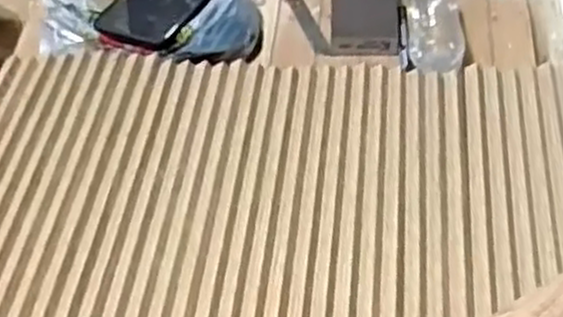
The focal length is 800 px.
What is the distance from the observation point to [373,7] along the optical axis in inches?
33.08

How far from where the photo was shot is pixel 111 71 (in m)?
0.697

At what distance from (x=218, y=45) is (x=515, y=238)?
0.365m

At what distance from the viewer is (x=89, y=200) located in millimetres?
586

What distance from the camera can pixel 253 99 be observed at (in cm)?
66.5

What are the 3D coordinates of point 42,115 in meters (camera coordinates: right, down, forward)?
(-0.192, -0.034, 0.657)

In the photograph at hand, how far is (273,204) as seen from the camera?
0.584m

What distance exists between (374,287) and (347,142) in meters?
0.142

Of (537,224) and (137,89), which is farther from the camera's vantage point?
(137,89)

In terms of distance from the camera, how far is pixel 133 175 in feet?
1.988

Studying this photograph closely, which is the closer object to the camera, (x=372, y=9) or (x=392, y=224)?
(x=392, y=224)

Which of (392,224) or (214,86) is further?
(214,86)

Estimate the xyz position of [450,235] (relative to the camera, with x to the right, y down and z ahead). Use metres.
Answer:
(0.120, 0.055, 0.559)

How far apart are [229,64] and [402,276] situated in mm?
266

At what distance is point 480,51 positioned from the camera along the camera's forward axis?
816mm

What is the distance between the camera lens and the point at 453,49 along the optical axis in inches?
30.20

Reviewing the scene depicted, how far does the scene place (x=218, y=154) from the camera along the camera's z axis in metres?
0.622

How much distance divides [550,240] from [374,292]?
13.7 centimetres

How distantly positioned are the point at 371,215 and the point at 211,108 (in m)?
0.170

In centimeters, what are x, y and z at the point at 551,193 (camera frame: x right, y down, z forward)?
(20.3, 2.6, 58.9)

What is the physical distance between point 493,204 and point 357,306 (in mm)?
140

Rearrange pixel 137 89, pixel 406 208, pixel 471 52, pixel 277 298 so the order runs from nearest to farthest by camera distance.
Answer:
pixel 277 298 < pixel 406 208 < pixel 137 89 < pixel 471 52

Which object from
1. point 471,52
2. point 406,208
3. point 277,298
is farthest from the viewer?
point 471,52
